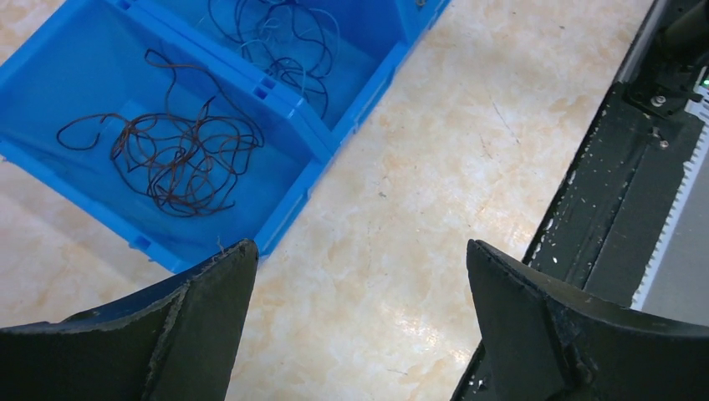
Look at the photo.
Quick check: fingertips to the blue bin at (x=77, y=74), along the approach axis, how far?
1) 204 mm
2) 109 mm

1) 204 mm

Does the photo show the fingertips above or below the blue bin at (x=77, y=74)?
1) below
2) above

1) below

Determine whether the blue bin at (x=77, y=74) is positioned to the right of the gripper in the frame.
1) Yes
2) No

2) No

